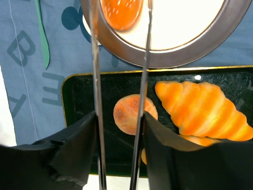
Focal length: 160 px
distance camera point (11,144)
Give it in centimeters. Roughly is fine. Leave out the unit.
32
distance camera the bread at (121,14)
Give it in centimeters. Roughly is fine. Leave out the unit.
20
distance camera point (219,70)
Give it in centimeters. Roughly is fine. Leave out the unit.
22
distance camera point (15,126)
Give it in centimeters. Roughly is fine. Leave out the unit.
31
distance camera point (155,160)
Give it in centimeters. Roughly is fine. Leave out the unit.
9
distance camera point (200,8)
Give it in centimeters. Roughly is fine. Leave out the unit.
21
